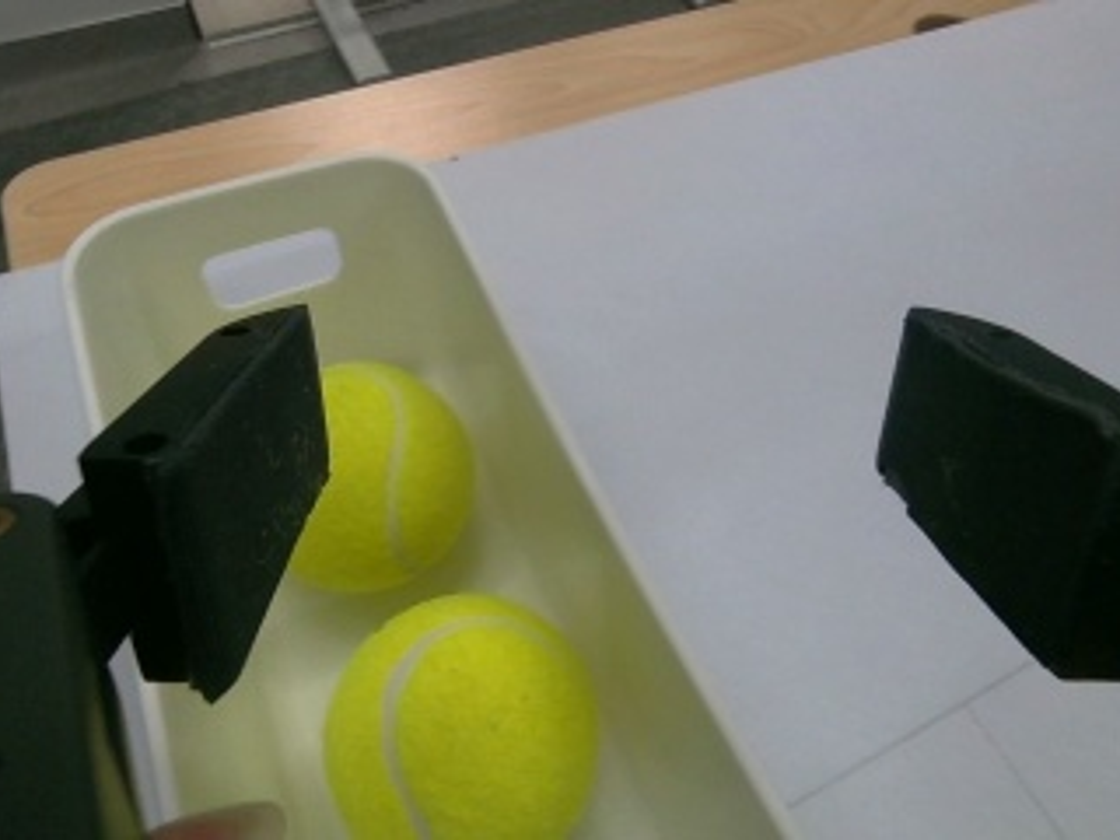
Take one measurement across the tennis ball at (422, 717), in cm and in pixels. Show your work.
True span ≈ 6.4 cm
Edges: (327, 717), (596, 717)
Apparent span = 596 − 327 = 269 px
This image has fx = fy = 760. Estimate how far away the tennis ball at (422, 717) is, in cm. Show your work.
Depth = focal length × true span / apparent span = 760 × 6.4 / 269 = 18.1 cm
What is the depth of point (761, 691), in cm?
23.3
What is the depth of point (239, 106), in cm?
147.4
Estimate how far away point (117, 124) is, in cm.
143.1
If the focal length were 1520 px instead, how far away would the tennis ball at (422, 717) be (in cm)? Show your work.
Depth = focal length × true span / apparent span = 1520 × 6.4 / 269 = 36.2 cm
